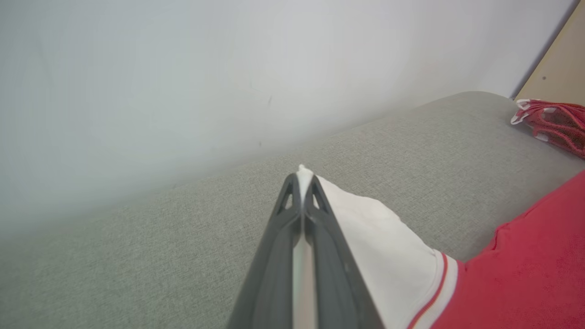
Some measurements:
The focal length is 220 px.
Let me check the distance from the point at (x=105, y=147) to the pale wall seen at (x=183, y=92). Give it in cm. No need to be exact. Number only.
14
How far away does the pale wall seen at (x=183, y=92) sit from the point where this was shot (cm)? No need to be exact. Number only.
32
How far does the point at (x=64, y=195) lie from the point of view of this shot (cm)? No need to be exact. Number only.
33
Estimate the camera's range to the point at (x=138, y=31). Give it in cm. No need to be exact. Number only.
26
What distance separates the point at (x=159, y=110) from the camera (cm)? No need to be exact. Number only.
32
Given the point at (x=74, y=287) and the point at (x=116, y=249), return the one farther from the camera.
point at (x=116, y=249)
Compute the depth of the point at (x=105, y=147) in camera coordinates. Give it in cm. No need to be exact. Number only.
32
